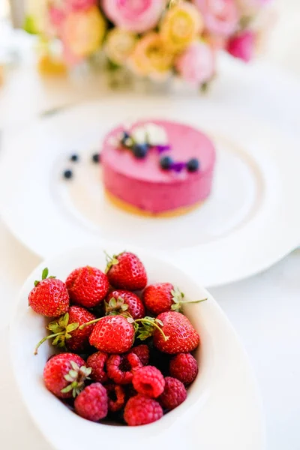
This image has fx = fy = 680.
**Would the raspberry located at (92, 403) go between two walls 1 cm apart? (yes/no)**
no

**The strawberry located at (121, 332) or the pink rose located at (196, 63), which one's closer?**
The strawberry, I think.

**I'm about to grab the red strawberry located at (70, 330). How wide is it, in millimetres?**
24 mm, roughly.

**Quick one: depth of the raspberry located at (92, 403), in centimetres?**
About 36.0 cm from the camera.

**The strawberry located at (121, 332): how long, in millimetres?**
My estimate is 41 mm.

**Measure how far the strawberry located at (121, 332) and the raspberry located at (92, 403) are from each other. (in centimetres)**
Roughly 4.2 cm.

